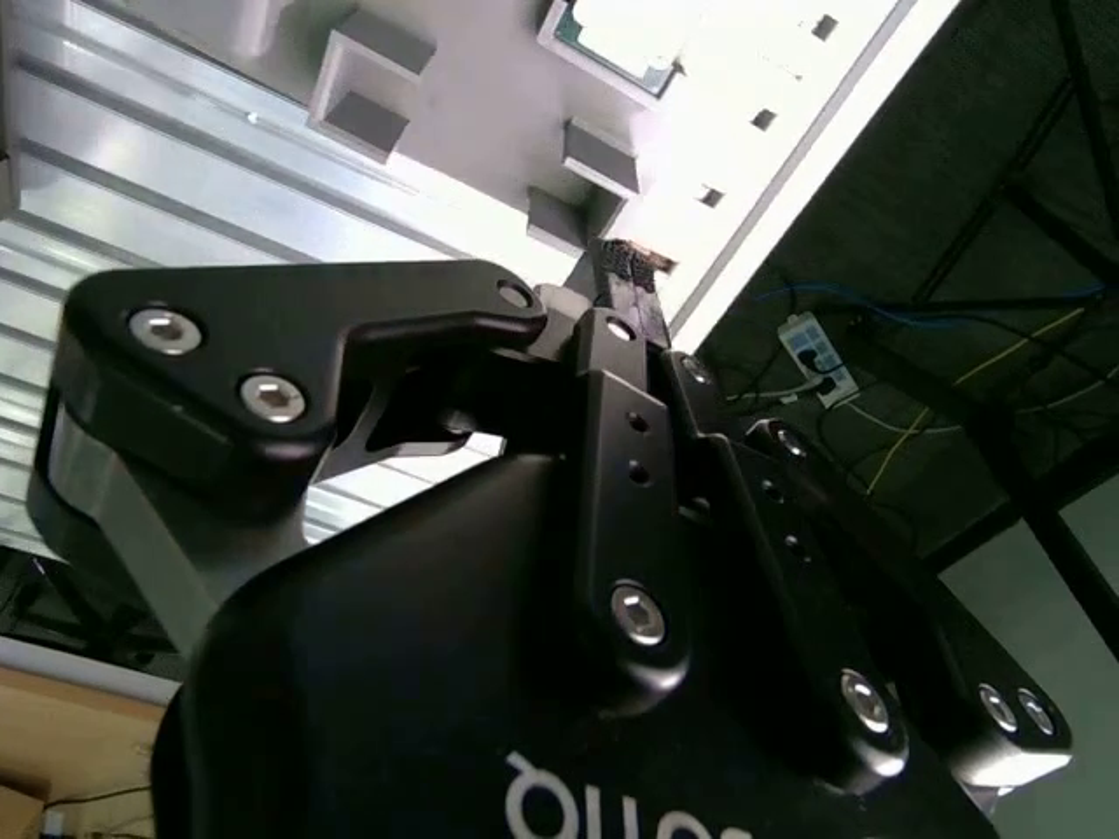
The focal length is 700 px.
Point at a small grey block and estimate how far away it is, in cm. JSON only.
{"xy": [591, 158], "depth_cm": 27.6}
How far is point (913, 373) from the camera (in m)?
1.33
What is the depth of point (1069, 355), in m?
1.31
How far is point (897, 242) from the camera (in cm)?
119.5
